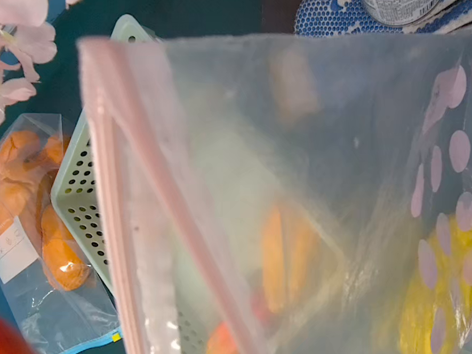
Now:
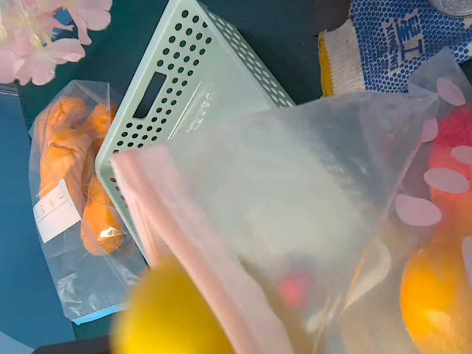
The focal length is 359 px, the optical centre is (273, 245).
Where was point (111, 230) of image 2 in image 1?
[71, 264]
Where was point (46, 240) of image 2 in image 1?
[5, 280]
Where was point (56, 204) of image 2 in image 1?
[13, 242]
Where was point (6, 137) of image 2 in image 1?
out of view
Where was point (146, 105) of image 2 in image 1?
hidden
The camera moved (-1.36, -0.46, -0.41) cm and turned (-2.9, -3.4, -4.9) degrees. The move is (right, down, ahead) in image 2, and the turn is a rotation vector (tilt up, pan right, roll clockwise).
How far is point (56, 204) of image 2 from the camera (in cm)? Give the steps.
Same point in image 1: (13, 242)
Lens distortion: small
With the camera's turn undone = (13, 242) rotated by (2.9, 3.4, 4.9) degrees = (45, 204)
Disparity in x = 45 - 56 = -11 px
Pixels from centre = 45 - 273 = -228 px
Depth = (focal length * move right - pixels from centre * move ahead) / disparity = (359 * (-1.36) - (-228) * (-0.41)) / (-11) = (-488.24 - 93.48) / (-11) = -581.72 / (-11) = 52.9 cm
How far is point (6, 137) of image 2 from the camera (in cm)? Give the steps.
Same point in image 1: out of view, so can't triangulate
Depth by eye ~ 74.8 cm
